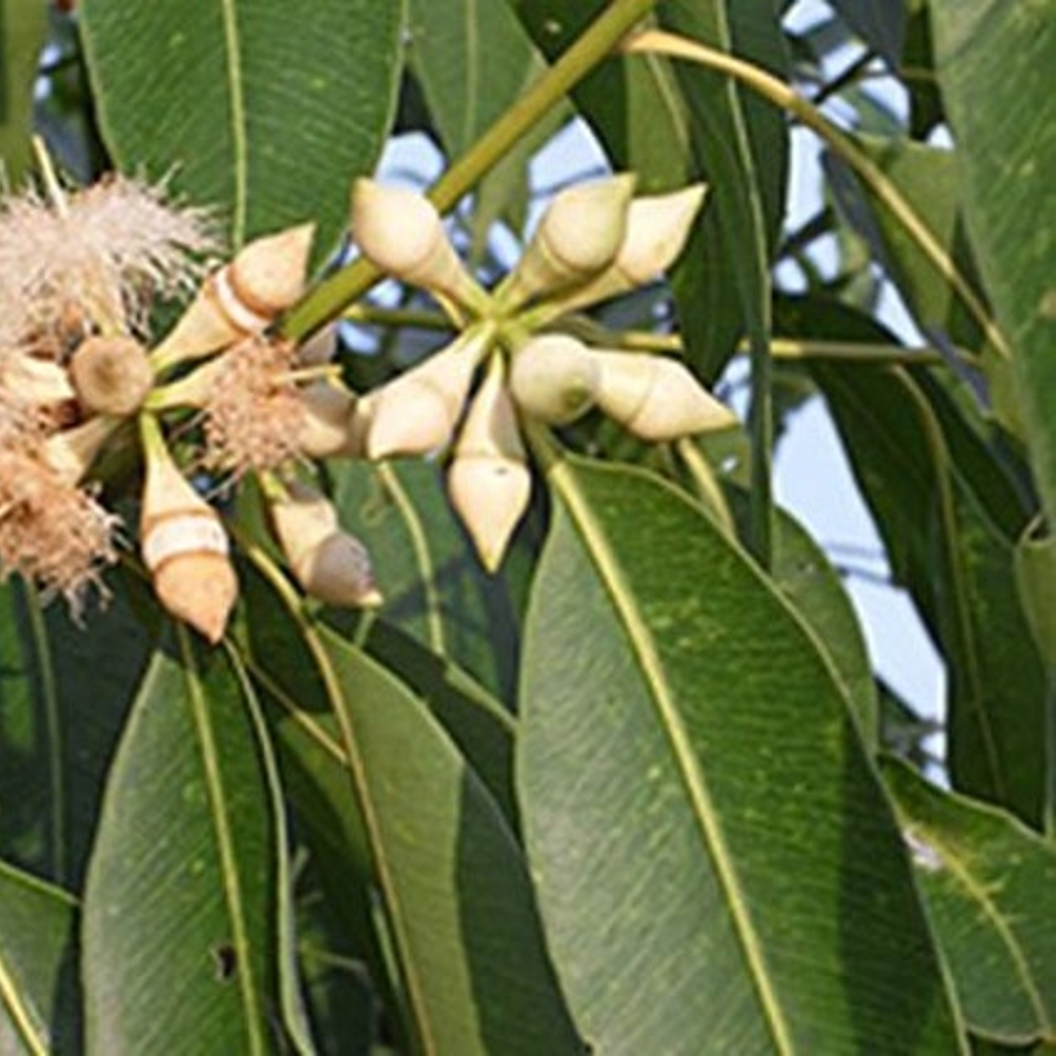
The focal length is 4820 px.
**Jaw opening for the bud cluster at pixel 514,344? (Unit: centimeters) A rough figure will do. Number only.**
5

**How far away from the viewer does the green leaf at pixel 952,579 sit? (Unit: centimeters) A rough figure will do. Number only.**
68

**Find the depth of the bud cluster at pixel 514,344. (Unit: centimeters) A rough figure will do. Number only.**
50

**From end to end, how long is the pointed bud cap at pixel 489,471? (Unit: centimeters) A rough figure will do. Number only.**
2

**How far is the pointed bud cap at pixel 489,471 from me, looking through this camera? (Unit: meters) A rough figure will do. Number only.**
0.50

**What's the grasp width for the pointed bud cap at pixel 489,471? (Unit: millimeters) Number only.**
8

